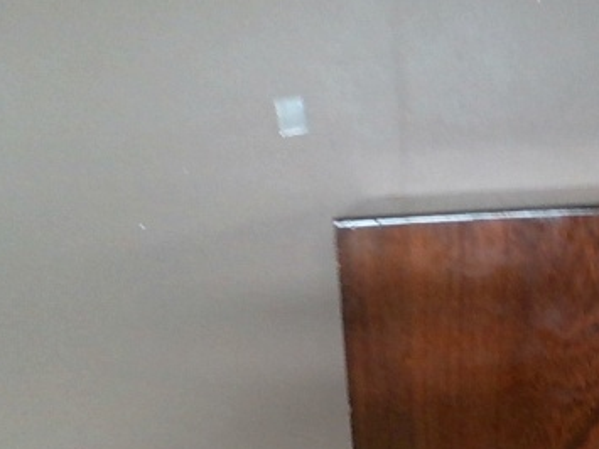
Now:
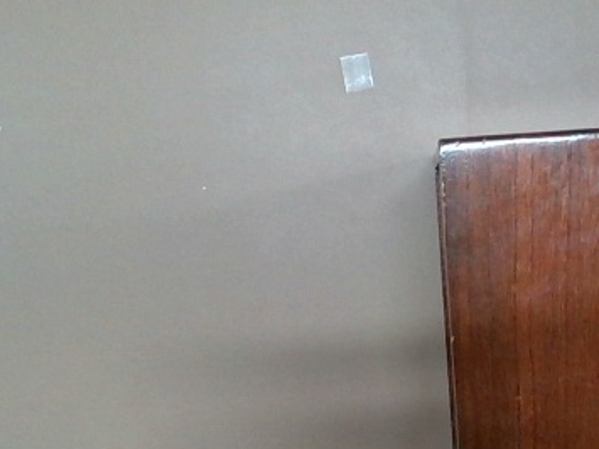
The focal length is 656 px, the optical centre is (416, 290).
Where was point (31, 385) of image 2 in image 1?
out of view
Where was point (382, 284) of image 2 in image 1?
[317, 322]
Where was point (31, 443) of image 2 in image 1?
out of view
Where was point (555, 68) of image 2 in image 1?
[488, 112]
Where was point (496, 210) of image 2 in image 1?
[391, 288]
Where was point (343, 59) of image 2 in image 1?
[277, 102]
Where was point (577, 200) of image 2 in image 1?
[470, 279]
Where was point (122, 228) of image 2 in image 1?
[62, 264]
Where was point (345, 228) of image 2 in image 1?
[280, 267]
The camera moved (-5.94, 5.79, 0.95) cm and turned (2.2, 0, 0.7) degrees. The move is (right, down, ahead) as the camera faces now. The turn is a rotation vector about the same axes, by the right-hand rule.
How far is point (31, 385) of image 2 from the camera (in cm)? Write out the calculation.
In image 1: out of view, so can't triangulate
Depth ~ 59.8 cm
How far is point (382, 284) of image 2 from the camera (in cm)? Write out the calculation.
In image 1: (317, 322)
Lens distortion: small
Corrected for the turn = (317, 322) rotated by (-2.2, 0, -0.7) degrees = (317, 349)
Parallax in x = 317 - 382 = -65 px
Pixels from centre = 317 - 416 = -99 px
Depth = (focal length * move right - pixels from centre * move ahead) / parallax = (656 * (-5.94) - (-99) * 0.95) / (-65) = (-3896.64 - (-94.05)) / (-65) = -3802.59 / (-65) = 58.5 cm
